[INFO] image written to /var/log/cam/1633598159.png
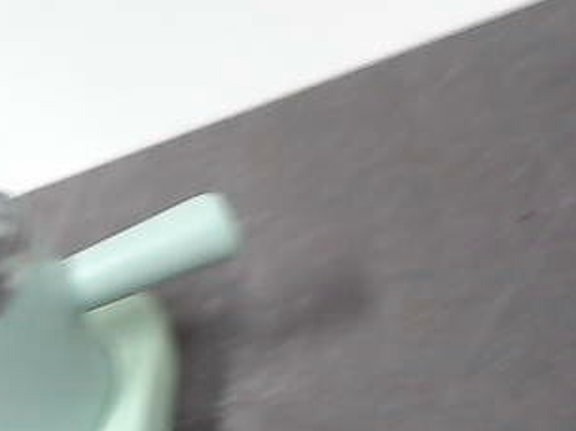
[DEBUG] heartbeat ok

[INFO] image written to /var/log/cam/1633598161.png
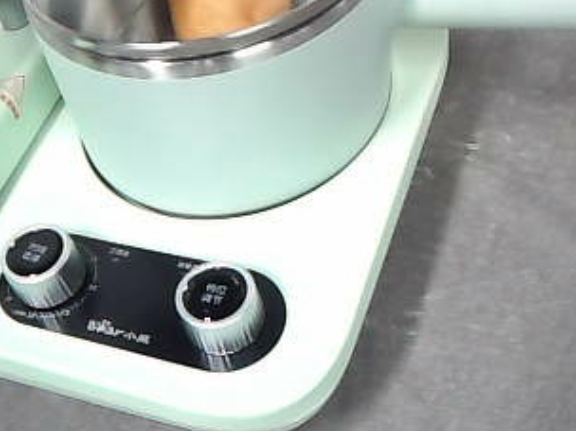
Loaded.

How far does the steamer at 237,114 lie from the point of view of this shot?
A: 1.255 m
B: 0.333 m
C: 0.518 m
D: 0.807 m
B
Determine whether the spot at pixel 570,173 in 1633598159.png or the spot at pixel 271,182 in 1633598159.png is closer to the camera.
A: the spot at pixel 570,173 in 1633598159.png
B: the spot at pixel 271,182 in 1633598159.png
A
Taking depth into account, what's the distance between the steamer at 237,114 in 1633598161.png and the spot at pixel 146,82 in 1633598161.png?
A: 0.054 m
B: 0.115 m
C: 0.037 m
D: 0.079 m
C
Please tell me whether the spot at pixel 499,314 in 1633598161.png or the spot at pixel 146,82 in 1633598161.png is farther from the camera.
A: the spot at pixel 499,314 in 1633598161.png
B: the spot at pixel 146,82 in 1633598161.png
A
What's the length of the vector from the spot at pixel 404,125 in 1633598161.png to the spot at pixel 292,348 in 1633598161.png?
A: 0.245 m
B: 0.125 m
B
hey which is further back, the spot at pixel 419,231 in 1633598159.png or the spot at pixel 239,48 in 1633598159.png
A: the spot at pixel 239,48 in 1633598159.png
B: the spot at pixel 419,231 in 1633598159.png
A
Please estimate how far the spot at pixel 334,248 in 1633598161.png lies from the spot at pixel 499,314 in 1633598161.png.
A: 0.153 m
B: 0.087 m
B
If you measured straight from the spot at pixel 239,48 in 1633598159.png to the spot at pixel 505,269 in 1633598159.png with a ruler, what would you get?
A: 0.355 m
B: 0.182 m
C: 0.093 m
A
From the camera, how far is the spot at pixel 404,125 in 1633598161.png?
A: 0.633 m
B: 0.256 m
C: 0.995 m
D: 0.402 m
D
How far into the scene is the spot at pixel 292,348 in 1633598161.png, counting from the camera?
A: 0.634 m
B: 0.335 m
B
